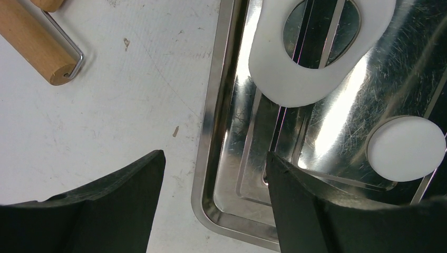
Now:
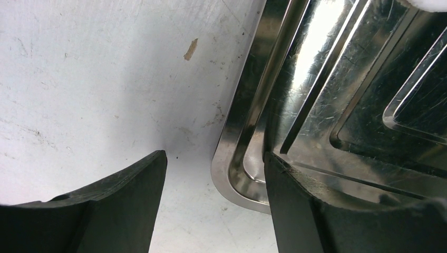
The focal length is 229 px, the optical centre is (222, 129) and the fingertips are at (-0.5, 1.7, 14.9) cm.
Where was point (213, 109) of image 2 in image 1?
[190, 164]
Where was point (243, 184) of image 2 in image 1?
[212, 211]
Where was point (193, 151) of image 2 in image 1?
[182, 191]
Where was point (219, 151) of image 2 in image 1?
[194, 189]
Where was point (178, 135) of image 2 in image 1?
[172, 181]
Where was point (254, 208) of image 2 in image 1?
[228, 235]
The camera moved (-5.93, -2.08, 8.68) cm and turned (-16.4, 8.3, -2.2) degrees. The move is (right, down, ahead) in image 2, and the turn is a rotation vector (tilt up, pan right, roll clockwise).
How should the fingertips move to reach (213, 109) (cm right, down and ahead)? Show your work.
In image 1: (190, 164)
Lens distortion: small
Corrected for the turn = (190, 164) rotated by (16.4, -8.3, 2.2) degrees = (155, 96)
Parallax in x = 155 - 213 = -58 px
Pixels from centre = 155 - 222 = -67 px
Depth = (focal length * move right - pixels from centre * move ahead) / parallax = (229 * (-5.93) - (-67) * 8.68) / (-58) = (-1357.97 - (-581.56)) / (-58) = -776.41 / (-58) = 13.4 cm
Right of the camera = (x - centre x) * depth / focal length = (213 - 222) * 13.4 / 229 = -0.5 cm
Down from the camera = (y - centre y) * depth / focal length = (109 - 129) * 13.4 / 229 = -1.2 cm
From the fingertips = (right, down, depth) - fingertips = (-0.5, -1.2, 13.4) - (-0.5, 1.7, 14.9) = (0.0, -2.9, -1.5) cm
Between the fingers? no
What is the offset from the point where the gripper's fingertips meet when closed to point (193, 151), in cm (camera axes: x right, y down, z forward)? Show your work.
In image 1: (182, 191)
Lens distortion: small
Corrected for the turn = (182, 191) rotated by (16.4, -8.3, 2.2) degrees = (147, 123)
Parallax in x = 147 - 193 = -46 px
Pixels from centre = 147 - 222 = -75 px
Depth = (focal length * move right - pixels from centre * move ahead) / parallax = (229 * (-5.93) - (-75) * 8.68) / (-46) = (-1357.97 - (-651)) / (-46) = -706.97 / (-46) = 15.4 cm
Right of the camera = (x - centre x) * depth / focal length = (193 - 222) * 15.4 / 229 = -2.0 cm
Down from the camera = (y - centre y) * depth / focal length = (151 - 129) * 15.4 / 229 = 1.5 cm
From the fingertips = (right, down, depth) - fingertips = (-2.0, 1.5, 15.4) - (-0.5, 1.7, 14.9) = (-1.5, -0.2, 0.5) cm
Between the fingers? yes
